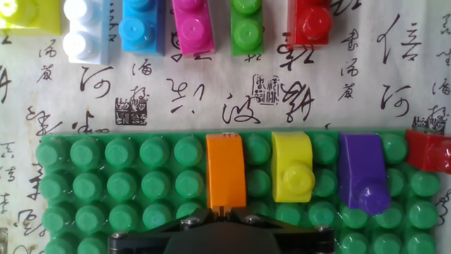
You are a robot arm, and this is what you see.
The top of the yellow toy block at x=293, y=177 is 7.5 cm above the table.
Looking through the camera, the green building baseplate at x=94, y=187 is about 29.1 cm away.
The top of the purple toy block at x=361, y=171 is 7.4 cm above the table.
